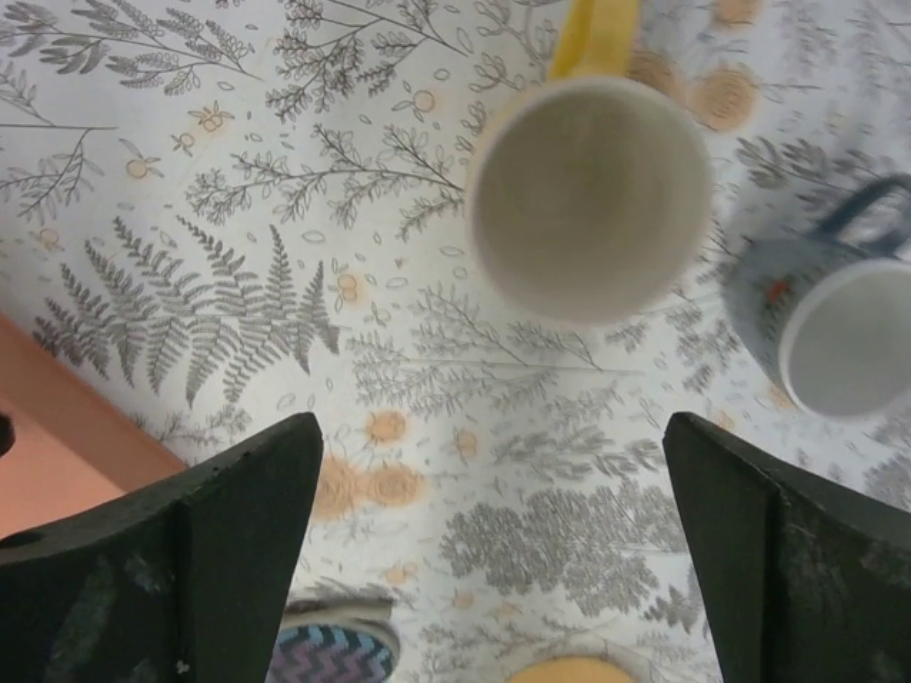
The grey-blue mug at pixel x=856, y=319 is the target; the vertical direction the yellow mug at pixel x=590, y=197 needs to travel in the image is down.
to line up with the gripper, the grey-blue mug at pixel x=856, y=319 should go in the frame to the left.
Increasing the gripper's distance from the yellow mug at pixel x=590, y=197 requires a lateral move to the left.
